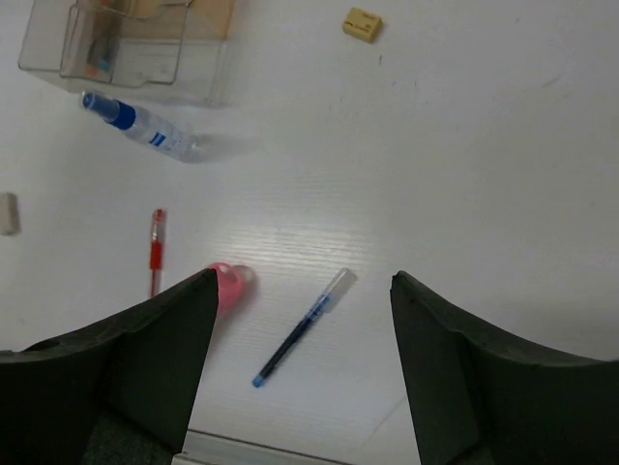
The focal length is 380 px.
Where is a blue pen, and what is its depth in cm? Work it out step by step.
Position in the image: (336, 290)
Edge pixels: (255, 387), (350, 271)
Apparent size = √((350 - 255)² + (387 - 271)²) = 150 px
Physical size ≈ 14.0 cm
Depth = focal length · physical size / apparent size = 380 · 14.0 / 150 = 35.5 cm
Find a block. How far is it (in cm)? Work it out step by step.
Position in the image: (362, 24)
Edge pixels: (347, 17), (377, 32)
Apparent size = √((377 - 347)² + (32 - 17)²) = 34 px
Physical size ≈ 3.3 cm
Depth = focal length · physical size / apparent size = 380 · 3.3 / 34 = 36.9 cm
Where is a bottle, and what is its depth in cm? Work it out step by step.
Position in the image: (140, 126)
Edge pixels: (81, 96), (203, 157)
Apparent size = √((203 - 81)² + (157 - 96)²) = 136 px
Physical size ≈ 13.1 cm
Depth = focal length · physical size / apparent size = 380 · 13.1 / 136 = 36.6 cm
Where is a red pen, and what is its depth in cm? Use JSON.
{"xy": [158, 228], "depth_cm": 41.9}
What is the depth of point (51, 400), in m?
0.058
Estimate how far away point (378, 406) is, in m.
0.325
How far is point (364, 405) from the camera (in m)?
0.328
